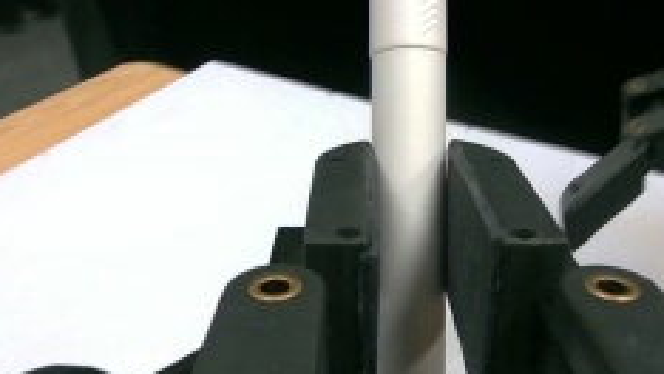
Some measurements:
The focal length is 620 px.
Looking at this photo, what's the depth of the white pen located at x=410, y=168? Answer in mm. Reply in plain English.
The depth is 106 mm.

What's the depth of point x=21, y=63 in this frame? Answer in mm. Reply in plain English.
It's roughly 2289 mm from the lens.

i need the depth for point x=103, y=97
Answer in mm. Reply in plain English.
Close to 566 mm.

